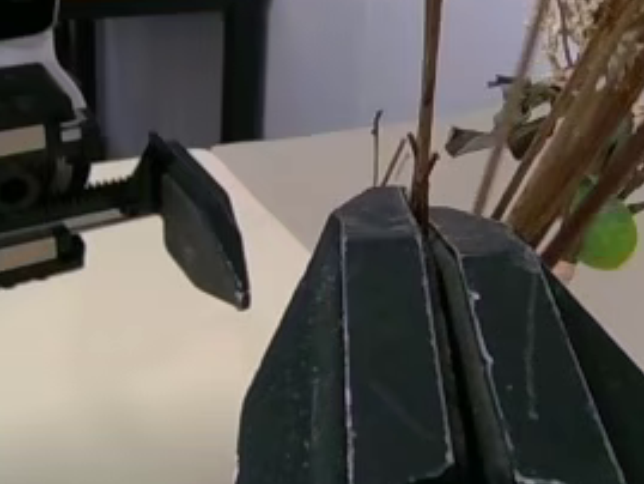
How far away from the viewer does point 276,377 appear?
0.239ft

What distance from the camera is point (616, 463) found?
0.215 feet

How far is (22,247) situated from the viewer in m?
0.29

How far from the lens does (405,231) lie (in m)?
0.08

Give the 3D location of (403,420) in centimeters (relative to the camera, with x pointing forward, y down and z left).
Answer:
(6.5, 1.2, -0.6)

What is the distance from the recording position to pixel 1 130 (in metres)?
0.27

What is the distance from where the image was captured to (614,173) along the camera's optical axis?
0.19 meters

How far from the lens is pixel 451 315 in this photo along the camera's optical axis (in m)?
0.07

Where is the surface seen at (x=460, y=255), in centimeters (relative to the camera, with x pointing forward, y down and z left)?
(8.1, 0.1, -1.2)

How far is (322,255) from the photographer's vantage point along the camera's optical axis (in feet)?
0.27

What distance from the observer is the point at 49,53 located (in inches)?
11.50
